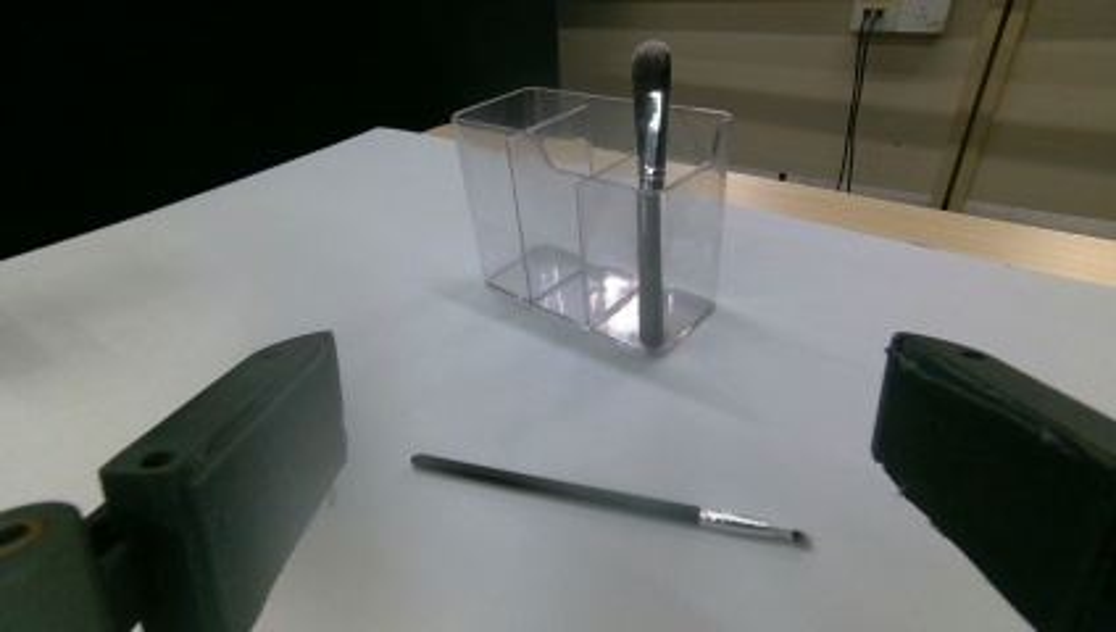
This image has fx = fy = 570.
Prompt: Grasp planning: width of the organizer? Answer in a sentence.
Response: The breadth of the organizer is about 131mm.

